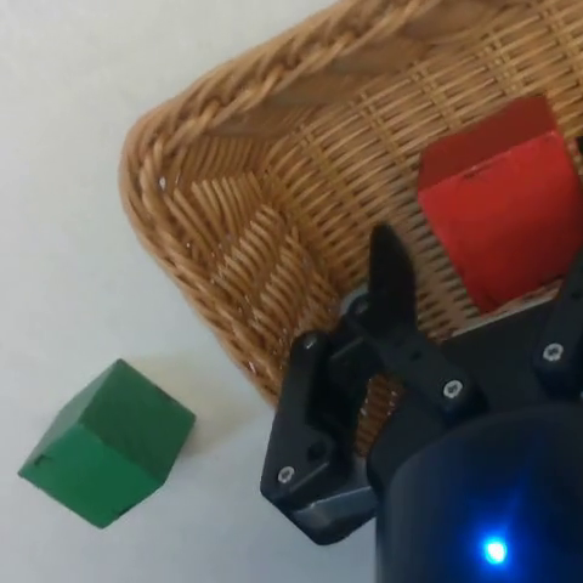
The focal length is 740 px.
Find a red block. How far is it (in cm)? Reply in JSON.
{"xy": [505, 201], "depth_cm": 23.8}
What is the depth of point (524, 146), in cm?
22.9
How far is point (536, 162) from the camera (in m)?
0.23
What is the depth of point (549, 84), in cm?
27.2
